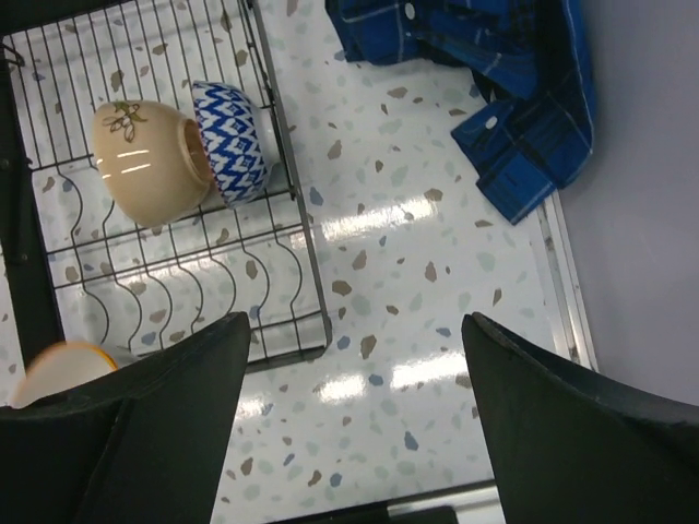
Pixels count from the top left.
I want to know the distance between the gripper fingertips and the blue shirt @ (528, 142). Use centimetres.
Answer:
33.1
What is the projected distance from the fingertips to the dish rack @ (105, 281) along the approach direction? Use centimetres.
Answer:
20.6
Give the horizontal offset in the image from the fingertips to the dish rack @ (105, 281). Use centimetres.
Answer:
left by 27.6
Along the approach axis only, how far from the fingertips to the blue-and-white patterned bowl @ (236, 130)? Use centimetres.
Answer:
22.5
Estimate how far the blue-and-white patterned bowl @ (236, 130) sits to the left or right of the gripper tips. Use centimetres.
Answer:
left by 9.7
